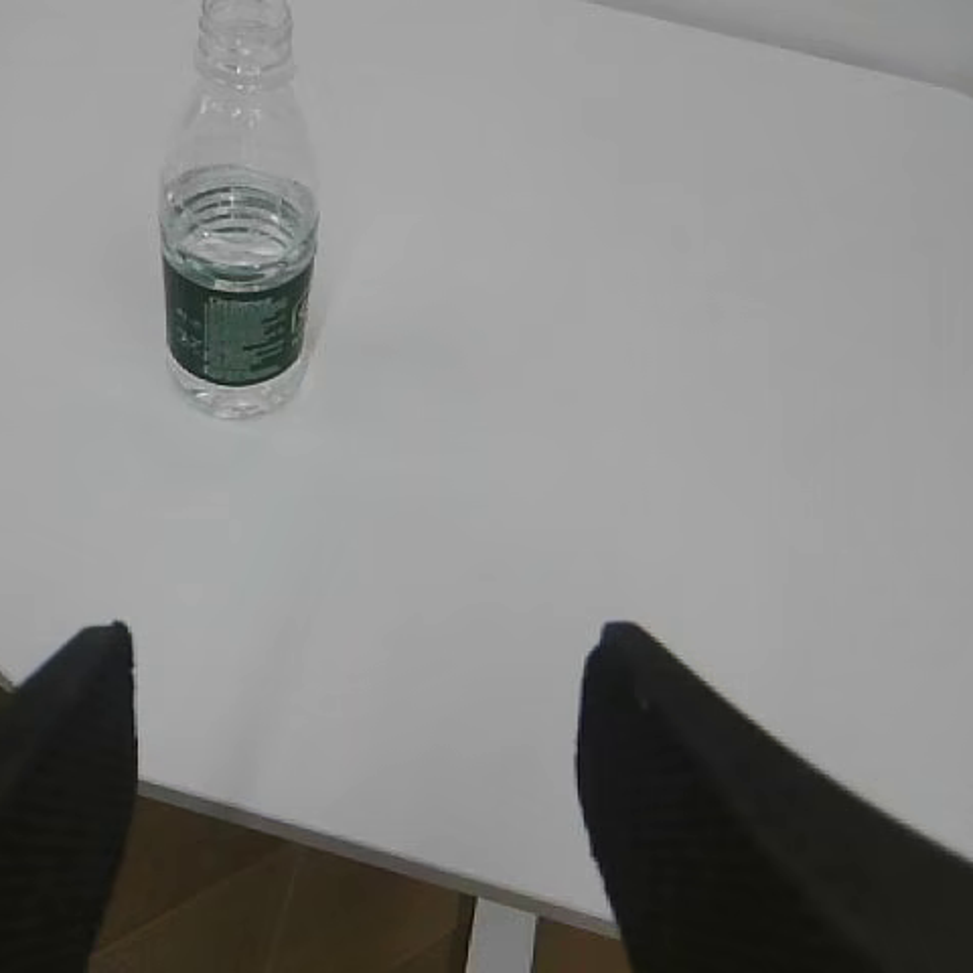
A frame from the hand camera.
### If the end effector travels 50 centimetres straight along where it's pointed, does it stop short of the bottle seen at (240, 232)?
no

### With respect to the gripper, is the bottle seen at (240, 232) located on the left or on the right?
left

